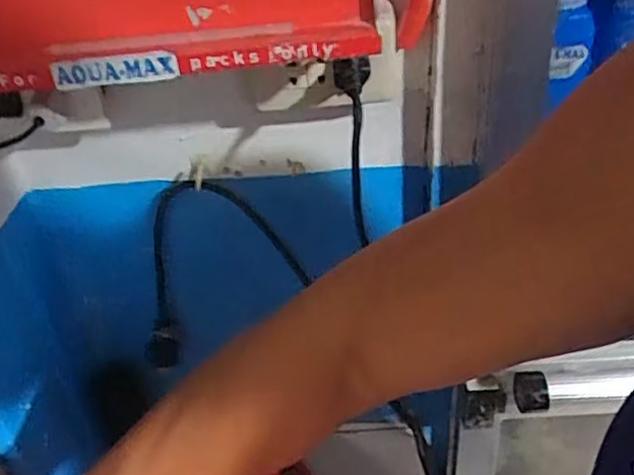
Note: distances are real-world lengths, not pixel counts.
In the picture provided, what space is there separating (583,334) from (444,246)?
87mm

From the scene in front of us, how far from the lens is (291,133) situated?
61.5 cm

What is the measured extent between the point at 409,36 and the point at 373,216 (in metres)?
0.193

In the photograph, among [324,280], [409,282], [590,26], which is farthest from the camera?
[590,26]

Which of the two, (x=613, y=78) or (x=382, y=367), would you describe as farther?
(x=382, y=367)

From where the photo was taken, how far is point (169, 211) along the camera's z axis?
2.123ft

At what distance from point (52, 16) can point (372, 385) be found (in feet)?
1.118

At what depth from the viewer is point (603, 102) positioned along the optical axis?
309 millimetres

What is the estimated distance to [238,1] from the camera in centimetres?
45.9

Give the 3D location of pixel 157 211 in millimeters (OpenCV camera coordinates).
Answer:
(-161, -26, 647)

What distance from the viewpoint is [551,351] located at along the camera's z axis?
36.0 cm

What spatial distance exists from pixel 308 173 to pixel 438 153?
127 mm

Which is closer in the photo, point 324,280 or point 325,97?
point 324,280

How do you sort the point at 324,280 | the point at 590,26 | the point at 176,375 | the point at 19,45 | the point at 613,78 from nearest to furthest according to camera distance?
the point at 613,78 < the point at 324,280 < the point at 19,45 < the point at 176,375 < the point at 590,26

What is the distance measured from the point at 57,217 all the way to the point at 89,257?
6.0 centimetres

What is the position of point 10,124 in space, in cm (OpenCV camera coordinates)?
(-25.5, -9.4, 52.6)

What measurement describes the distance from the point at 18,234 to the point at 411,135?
408 millimetres

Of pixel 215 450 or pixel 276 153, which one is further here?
pixel 276 153

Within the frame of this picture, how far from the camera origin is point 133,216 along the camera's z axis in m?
0.653

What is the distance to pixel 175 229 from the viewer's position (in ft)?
2.197

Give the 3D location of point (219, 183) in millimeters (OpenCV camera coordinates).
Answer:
(-95, -53, 628)

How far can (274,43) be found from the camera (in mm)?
426

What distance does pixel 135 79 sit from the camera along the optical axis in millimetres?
443
